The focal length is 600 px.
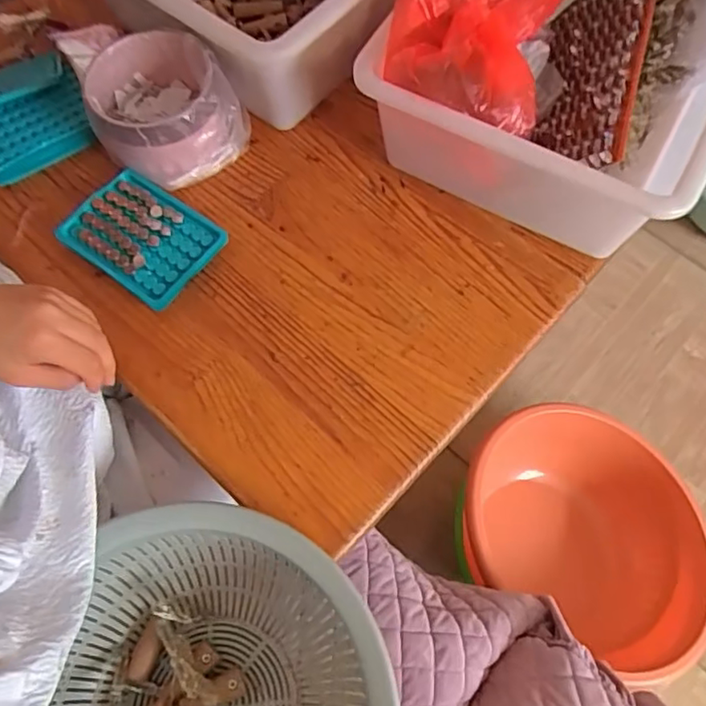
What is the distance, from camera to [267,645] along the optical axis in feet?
1.64

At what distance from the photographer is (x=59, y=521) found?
428 mm

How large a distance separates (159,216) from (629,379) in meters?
0.90

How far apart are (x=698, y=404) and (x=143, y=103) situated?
3.324ft

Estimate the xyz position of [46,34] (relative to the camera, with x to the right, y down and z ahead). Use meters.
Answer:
(-0.325, -0.337, 0.635)

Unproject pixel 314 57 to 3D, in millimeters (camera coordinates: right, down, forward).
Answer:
(-35, -267, 543)

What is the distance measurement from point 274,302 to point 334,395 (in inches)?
4.08

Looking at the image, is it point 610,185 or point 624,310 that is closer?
point 610,185

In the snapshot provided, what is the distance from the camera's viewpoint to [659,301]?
1.14 meters

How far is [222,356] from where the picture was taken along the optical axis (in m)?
0.52

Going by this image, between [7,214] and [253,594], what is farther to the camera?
[7,214]

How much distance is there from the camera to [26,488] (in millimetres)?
404

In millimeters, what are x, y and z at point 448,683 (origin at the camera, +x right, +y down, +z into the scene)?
(84, 290, 527)

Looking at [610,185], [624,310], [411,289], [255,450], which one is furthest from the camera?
[624,310]

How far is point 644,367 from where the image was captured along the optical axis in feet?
3.63

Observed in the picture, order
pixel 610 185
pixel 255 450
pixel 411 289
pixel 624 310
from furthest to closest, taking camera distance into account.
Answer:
1. pixel 624 310
2. pixel 411 289
3. pixel 255 450
4. pixel 610 185

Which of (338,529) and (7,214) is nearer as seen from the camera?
(338,529)

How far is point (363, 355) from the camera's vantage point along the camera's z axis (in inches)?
20.34

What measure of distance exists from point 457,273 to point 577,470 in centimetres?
49.1

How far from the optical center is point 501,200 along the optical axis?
1.838ft

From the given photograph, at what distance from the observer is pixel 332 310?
0.53 meters

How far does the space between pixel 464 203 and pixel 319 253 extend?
149mm

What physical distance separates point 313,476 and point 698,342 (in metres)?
0.93
